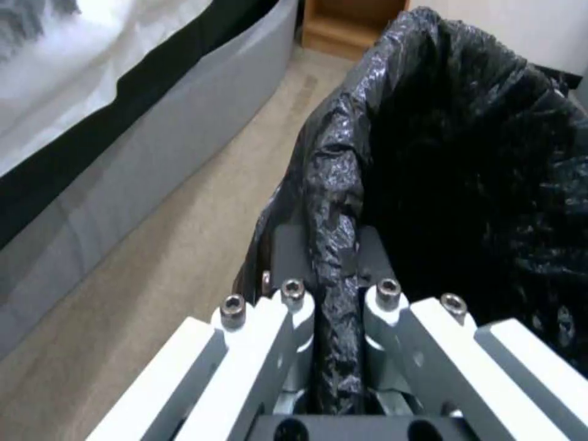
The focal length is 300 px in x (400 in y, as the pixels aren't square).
Depth estimate for the surface at (149, 332), please.
roughly 0.499 meters
How far off is the surface at (309, 40) from whoever took this picture?
roughly 1.285 meters
For my depth test, please say which of the surface at (252, 187) and the surface at (421, 38) is the farther object.
the surface at (252, 187)
Would the surface at (440, 87) be farther from the viewpoint than the surface at (316, 261)? True or false?
true
Depth reading at the surface at (125, 208)?
roughly 0.568 meters
Calculate the distance from the surface at (316, 261) to the surface at (125, 208).
roughly 0.573 meters
